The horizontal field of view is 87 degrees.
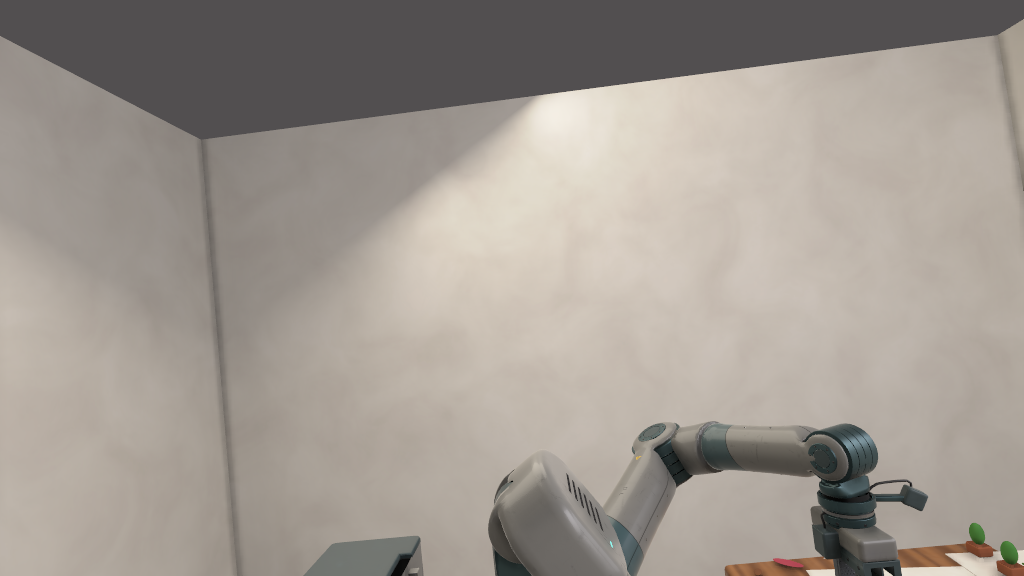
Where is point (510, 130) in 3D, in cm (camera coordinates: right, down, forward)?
(-0.7, -70.8, 242.1)

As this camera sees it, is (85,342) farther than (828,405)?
No

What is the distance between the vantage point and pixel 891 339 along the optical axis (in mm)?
2294

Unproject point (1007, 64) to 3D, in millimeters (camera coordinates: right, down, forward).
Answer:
(2119, -956, 2303)

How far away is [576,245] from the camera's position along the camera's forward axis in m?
2.381

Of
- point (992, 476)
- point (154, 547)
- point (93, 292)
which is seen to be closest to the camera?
point (93, 292)

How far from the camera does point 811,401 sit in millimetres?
2298

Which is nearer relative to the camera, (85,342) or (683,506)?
(85,342)

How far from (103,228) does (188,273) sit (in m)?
0.454

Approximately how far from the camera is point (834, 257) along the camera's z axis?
2.322 meters

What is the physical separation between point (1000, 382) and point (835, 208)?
38.98 inches

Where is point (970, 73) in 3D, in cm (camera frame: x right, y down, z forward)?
(198.5, -92.9, 233.2)

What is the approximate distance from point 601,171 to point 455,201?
66.4 centimetres

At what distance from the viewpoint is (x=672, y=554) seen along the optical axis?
7.533ft

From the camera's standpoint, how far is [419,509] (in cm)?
235.9

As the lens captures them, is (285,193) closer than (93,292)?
No

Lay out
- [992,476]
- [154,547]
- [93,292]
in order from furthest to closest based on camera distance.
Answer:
[992,476], [154,547], [93,292]

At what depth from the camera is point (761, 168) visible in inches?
92.78

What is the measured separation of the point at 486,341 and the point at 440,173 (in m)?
0.783

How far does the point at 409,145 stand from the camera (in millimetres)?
2440

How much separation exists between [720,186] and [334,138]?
1.744m

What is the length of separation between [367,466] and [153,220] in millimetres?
1331

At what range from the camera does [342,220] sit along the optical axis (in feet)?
8.002
